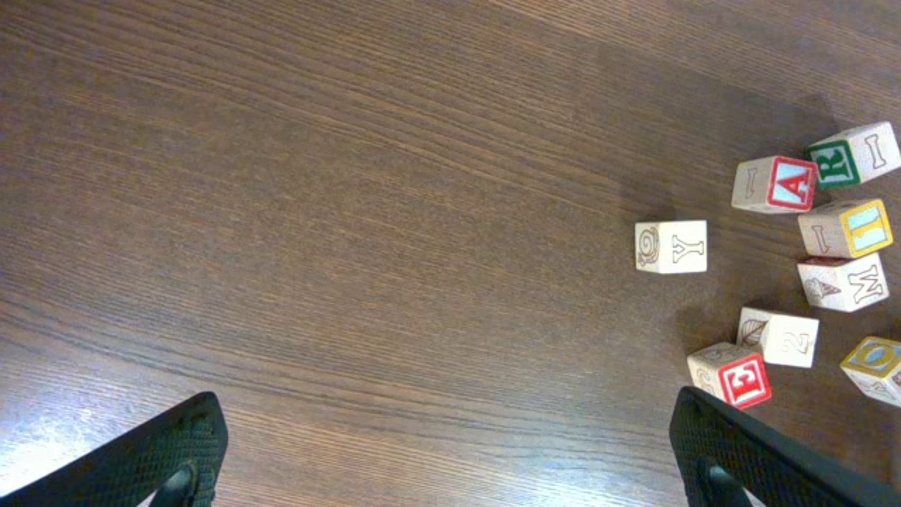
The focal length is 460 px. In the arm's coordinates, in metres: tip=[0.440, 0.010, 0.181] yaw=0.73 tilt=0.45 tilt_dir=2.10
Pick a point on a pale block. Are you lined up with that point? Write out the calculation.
Pale block: at (777, 333)
Where the gripper would land: (419, 302)
Offset right in the image ≈ 0.219 m
Offset up in the image ≈ -0.016 m
Image right, in the arm's axes = (cos(yaw), sin(yaw)) = (cos(0.73), sin(0.73)) = (0.745, 0.667)
Image up, in the arm's axes = (-sin(yaw), cos(yaw)) = (-0.667, 0.745)
Move = offset right · image right + offset up · image up = 0.219 · (0.745, 0.667) + (-0.016) · (-0.667, 0.745) = (0.174, 0.134) m
New position = tip + move = (0.440, 0.010) + (0.174, 0.134) = (0.614, 0.144) m
Length of the move = √(0.174² + 0.134²) = 0.220 m
Lined up (within 0.02 m)? 0.220 ≥ 0.02, so no
